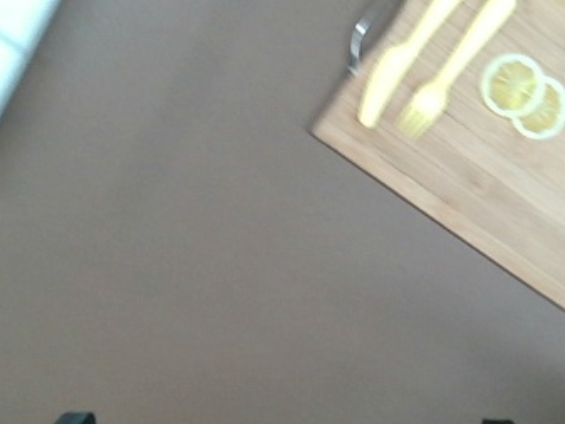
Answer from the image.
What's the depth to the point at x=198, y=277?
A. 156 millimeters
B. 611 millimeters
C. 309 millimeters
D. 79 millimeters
B. 611 millimeters
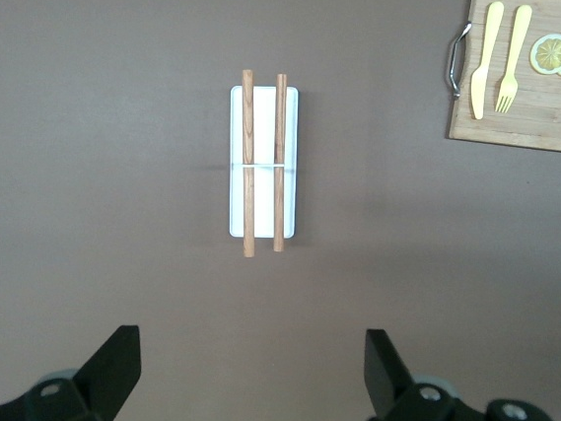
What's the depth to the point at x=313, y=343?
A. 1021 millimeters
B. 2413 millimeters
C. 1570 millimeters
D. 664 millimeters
D. 664 millimeters
